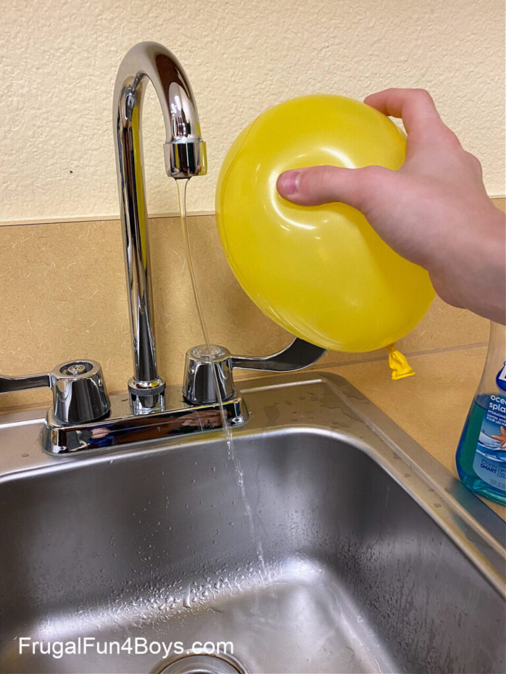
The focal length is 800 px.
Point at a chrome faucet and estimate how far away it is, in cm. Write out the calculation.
Location: (134, 190)
Edge pixels: (140, 411), (156, 45)
Size in pixels = √((156 − 140)² + (411 − 45)²) = 366 px
Real size ≈ 25.2 cm
Depth = focal length × real size ÷ size in pixels = 800 × 25.2 ÷ 366 = 55.1 cm
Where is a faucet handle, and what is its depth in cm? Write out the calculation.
Location: (227, 362)
Edge pixels: (184, 380), (325, 349)
Size in pixels = √((325 − 184)² + (380 − 349)²) = 144 px
Real size ≈ 11.5 cm
Depth = focal length × real size ÷ size in pixels = 800 × 11.5 ÷ 144 = 63.9 cm
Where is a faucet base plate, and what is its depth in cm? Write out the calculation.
Location: (139, 424)
Edge pixels: (42, 438), (246, 410)
Size in pixels = √((246 − 42)² + (438 − 410)²) = 206 px
Real size ≈ 16.2 cm
Depth = focal length × real size ÷ size in pixels = 800 × 16.2 ÷ 206 = 62.9 cm
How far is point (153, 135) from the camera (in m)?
0.636
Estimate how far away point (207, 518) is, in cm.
64.5
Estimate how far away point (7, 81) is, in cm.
59.8
